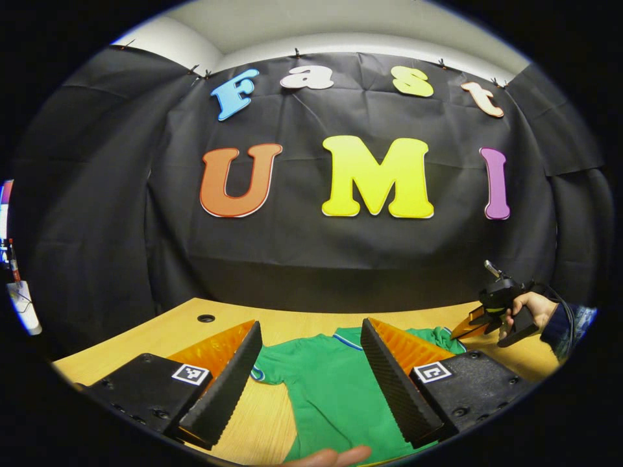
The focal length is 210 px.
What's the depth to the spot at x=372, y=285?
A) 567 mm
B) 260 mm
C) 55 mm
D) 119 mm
A) 567 mm
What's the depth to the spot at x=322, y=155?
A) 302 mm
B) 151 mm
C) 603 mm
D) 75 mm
C) 603 mm
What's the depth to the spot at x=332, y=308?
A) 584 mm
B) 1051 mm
A) 584 mm
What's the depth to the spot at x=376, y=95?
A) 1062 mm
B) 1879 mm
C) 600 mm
C) 600 mm
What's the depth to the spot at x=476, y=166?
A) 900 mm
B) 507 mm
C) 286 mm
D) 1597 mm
B) 507 mm
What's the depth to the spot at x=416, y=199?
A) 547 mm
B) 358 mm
A) 547 mm
